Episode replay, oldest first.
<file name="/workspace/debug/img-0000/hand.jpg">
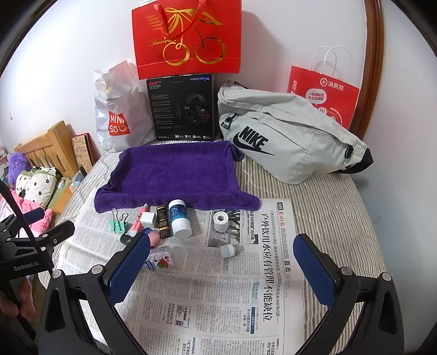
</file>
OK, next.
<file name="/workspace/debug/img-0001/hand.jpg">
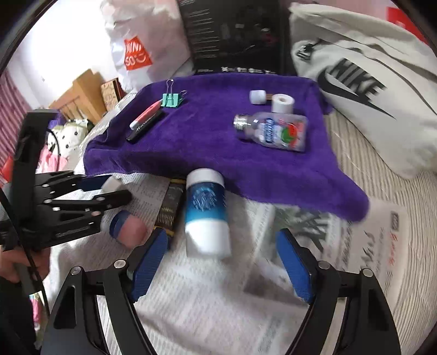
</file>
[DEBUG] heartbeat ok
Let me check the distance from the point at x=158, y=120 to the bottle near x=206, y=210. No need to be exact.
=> 21 centimeters
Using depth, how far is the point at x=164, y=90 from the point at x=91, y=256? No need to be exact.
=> 32 centimeters
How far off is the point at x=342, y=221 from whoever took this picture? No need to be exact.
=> 13 centimeters
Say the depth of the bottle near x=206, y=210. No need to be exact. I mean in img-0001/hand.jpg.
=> 13 centimeters
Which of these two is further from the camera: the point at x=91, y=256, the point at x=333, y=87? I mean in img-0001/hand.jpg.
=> the point at x=333, y=87
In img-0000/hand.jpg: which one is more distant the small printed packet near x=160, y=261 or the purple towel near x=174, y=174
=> the purple towel
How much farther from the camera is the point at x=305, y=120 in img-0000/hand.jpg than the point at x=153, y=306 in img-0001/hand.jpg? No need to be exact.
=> 20 centimeters
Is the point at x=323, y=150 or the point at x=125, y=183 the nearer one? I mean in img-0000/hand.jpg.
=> the point at x=323, y=150
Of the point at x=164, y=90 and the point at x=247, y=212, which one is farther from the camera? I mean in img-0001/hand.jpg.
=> the point at x=164, y=90
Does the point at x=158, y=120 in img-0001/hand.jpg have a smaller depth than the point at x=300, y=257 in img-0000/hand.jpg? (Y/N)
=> N
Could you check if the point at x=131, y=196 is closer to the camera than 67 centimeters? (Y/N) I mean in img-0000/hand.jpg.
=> Y
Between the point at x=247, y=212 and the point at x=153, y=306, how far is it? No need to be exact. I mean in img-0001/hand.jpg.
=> 13 centimeters
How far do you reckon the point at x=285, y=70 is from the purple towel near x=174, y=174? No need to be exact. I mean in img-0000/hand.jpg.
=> 49 centimeters
